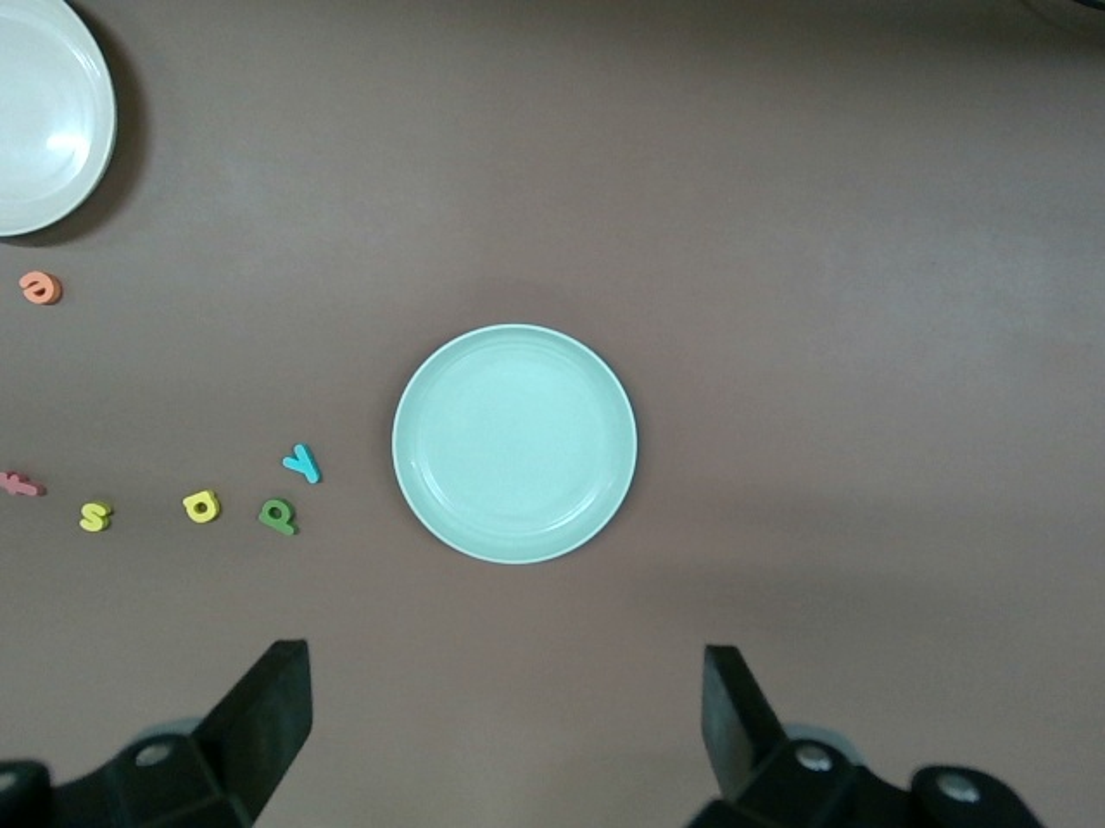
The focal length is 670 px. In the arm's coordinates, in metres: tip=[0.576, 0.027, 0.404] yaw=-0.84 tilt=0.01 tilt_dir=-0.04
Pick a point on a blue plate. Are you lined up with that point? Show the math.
Blue plate: pixel (515, 432)
Where the gripper would land: (535, 436)
Gap right in the picture ≈ -0.017 m
Gap up in the picture ≈ 0.003 m
Picture right, in the arm's axes = (cos(yaw), sin(yaw)) = (cos(-0.84), sin(-0.84)) = (0.667, -0.745)
Picture up, in the arm's axes = (-sin(yaw), cos(yaw)) = (0.745, 0.667)
Move = gap right × picture right + gap up × picture up = -0.017 × (0.667, -0.745) + 0.003 × (0.745, 0.667) = (-0.009, 0.015) m
Goal = tip + move = (0.576, 0.027) + (-0.009, 0.015) = (0.567, 0.042) m
Distance to move = √((-0.009)² + 0.015²) = 0.017 m
Lined up (within 0.02 m)? 0.017 < 0.02, so yes
